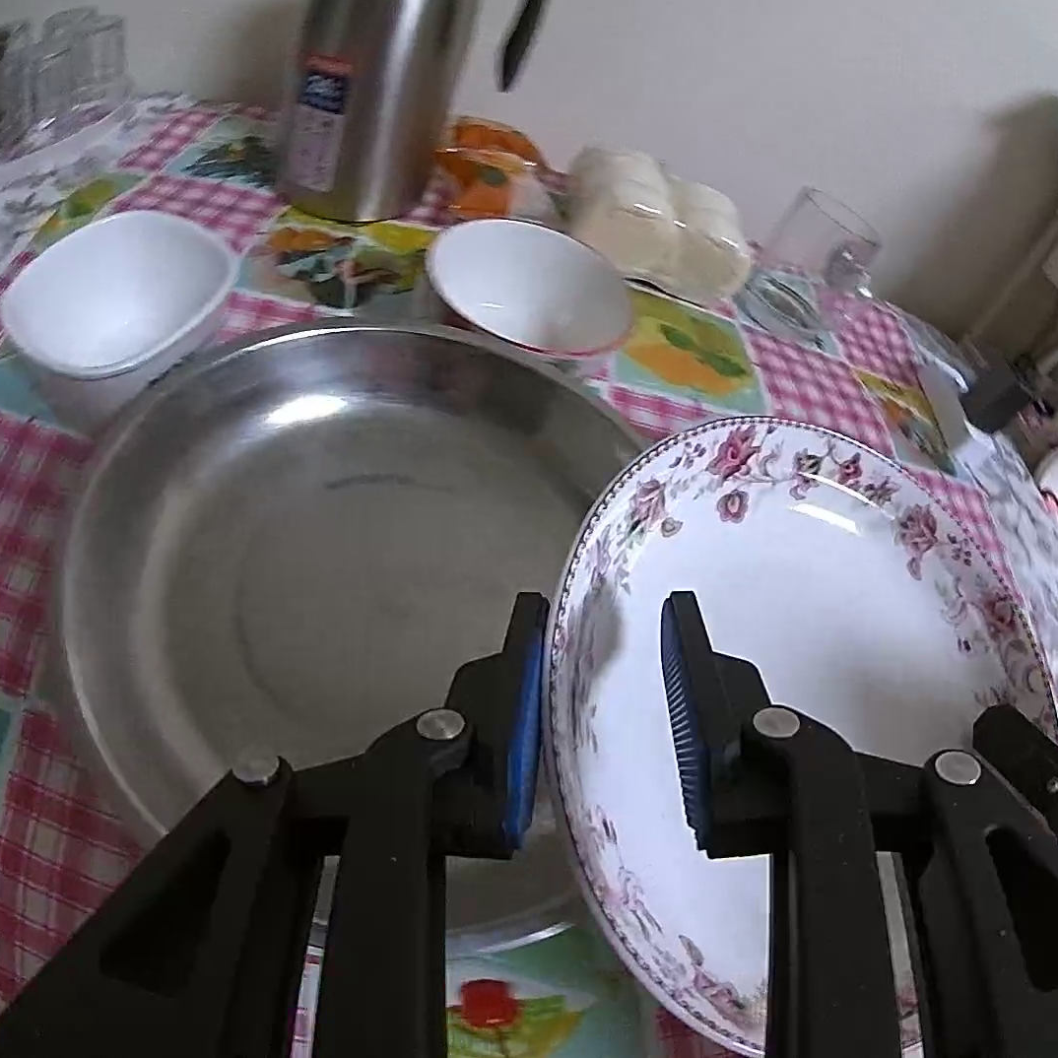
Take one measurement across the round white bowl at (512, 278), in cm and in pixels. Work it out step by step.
Physical size ≈ 11.2 cm
Opposite edges: (432, 244), (630, 328)
Size in the image = √((630 - 432)² + (328 - 244)²) = 215 px
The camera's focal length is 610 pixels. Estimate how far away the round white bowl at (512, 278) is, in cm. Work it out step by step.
Depth = focal length × physical size / size in the image = 610 × 11.2 / 215 = 31.8 cm
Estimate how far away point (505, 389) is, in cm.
25.3
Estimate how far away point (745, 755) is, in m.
0.076
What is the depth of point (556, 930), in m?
0.119
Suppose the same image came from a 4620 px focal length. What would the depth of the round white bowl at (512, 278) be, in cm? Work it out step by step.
Depth = focal length × physical size / size in the image = 4620 × 11.2 / 215 = 240.7 cm
